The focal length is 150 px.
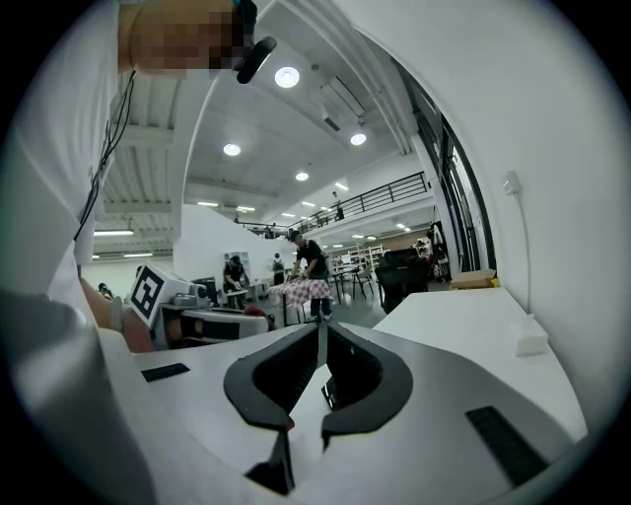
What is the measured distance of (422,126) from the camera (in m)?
2.542

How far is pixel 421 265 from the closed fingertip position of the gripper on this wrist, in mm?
1384

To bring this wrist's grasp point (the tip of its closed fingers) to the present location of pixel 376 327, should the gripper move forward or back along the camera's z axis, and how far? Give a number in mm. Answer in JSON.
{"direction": "forward", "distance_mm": 460}

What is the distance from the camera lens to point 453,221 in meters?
2.896

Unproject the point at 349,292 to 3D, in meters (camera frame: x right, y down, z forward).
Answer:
(0.787, 1.224, 4.253)

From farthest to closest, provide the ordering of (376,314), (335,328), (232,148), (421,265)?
1. (232,148)
2. (376,314)
3. (421,265)
4. (335,328)

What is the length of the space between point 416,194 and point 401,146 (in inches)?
65.46

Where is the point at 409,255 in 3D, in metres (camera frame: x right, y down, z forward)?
(0.776, 0.045, 1.220)

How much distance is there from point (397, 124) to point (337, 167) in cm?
248.8

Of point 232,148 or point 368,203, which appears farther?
point 368,203

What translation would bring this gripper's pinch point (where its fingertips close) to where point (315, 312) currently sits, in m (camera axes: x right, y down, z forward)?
(-0.128, 1.163, 2.715)

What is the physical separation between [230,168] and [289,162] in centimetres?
210.1

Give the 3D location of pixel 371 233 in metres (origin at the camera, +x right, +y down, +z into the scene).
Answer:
(1.925, -0.705, 5.735)

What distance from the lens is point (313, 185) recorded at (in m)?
5.682

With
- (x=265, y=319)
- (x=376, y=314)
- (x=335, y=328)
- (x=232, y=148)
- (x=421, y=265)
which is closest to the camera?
(x=335, y=328)

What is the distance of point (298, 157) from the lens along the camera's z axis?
4.592 m

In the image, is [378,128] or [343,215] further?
[343,215]

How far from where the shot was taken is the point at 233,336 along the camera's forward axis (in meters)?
0.136

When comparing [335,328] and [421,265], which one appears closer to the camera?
[335,328]

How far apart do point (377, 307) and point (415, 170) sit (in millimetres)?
4326

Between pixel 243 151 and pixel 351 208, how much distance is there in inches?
168.27

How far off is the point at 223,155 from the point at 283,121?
2.193m

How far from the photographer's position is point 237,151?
3716 mm

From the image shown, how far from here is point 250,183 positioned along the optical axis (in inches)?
211.72

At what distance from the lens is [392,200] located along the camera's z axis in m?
4.579

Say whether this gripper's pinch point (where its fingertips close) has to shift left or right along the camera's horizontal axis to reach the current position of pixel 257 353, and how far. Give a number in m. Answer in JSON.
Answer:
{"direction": "left", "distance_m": 0.023}

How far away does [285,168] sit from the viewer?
4.968 meters
